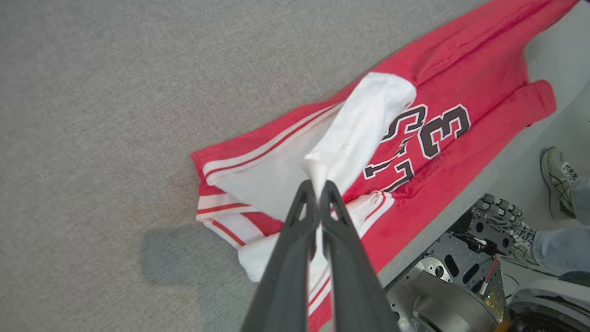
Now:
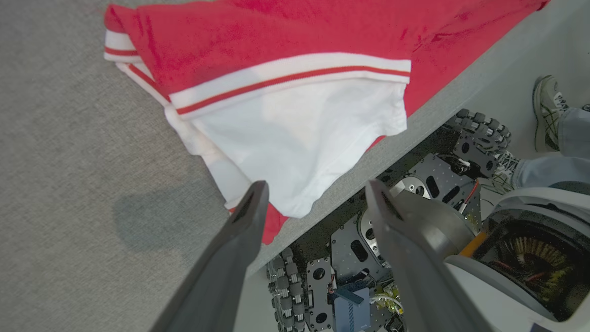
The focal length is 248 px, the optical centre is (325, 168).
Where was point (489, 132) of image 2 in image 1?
[500, 212]
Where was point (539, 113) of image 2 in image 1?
[549, 182]
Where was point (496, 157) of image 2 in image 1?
[511, 233]
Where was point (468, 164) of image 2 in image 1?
[484, 242]
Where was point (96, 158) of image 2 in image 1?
[185, 281]
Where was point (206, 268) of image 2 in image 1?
on the gripper
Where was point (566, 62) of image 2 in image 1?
[568, 132]
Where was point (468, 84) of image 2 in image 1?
[473, 189]
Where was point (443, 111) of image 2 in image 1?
[454, 214]
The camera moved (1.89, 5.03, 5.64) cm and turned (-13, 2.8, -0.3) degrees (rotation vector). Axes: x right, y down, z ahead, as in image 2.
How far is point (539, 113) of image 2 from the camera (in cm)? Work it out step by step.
Same point in image 1: (549, 182)
Lens distortion: too large to triangulate
Estimated depth: about 92.4 cm
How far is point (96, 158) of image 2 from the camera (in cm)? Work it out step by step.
Same point in image 1: (185, 281)
Lens distortion: too large to triangulate
Estimated depth: about 14.6 cm
